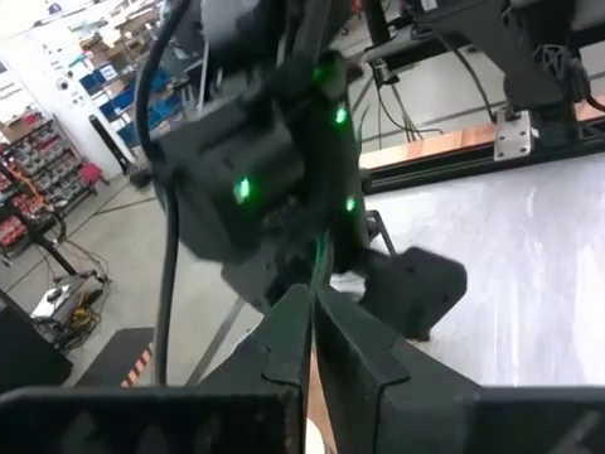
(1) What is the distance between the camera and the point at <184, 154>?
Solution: 0.183 m
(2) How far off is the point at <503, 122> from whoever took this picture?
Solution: 0.737 m
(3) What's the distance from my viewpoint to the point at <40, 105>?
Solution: 5.015 m
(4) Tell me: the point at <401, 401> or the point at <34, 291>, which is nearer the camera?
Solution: The point at <401, 401>
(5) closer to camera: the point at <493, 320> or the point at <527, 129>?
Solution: The point at <493, 320>
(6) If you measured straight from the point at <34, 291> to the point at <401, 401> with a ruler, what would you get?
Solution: 4.181 m
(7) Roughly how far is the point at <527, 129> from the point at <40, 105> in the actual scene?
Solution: 5.895 m
